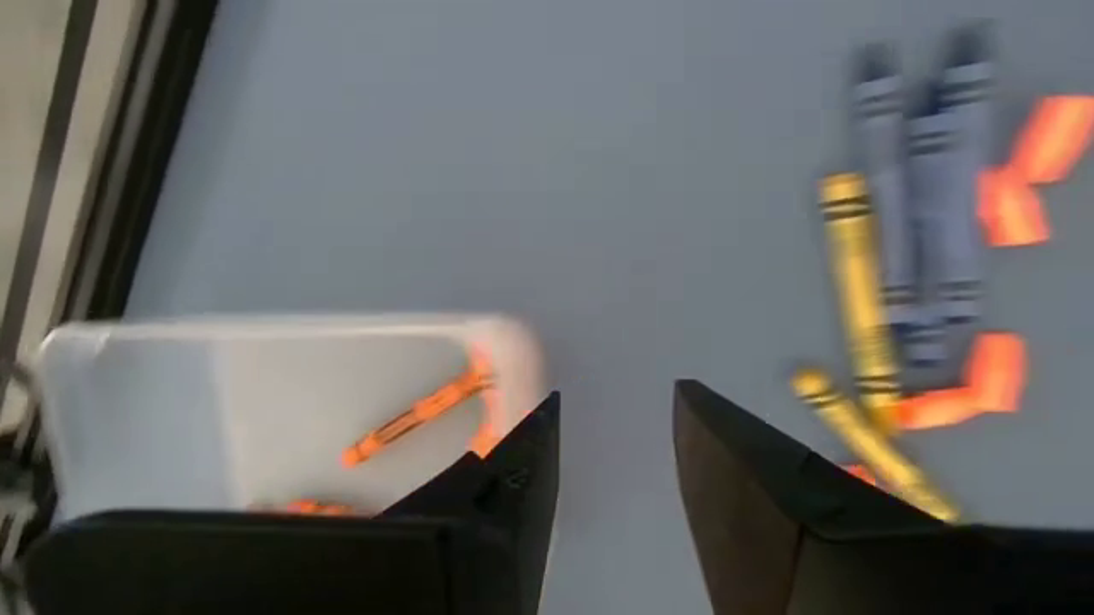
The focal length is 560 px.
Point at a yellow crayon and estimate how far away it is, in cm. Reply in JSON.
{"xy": [845, 204], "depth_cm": 18.2}
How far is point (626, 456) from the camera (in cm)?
22.1
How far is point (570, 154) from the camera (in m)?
0.21
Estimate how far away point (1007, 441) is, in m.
0.18
